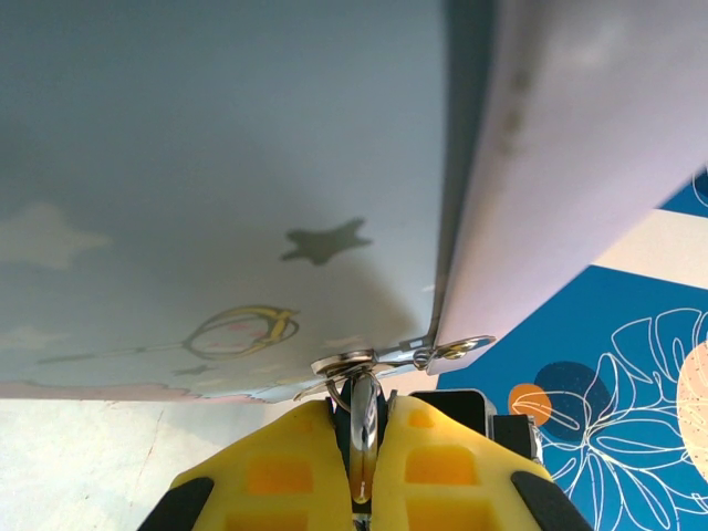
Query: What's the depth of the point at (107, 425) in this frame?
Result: 0.169 m
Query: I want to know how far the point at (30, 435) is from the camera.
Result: 0.135 m
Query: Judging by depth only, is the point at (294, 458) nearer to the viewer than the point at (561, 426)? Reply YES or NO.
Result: YES
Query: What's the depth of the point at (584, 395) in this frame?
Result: 0.622 m
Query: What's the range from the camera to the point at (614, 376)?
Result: 0.622 m
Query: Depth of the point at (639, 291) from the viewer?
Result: 0.646 m
